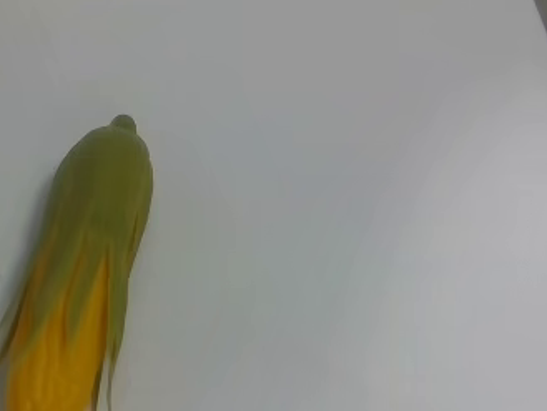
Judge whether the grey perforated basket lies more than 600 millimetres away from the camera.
This photo doesn't show any grey perforated basket.
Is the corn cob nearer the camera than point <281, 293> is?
yes
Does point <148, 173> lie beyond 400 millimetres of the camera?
yes
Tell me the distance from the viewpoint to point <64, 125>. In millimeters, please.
I'd estimate 550 millimetres.
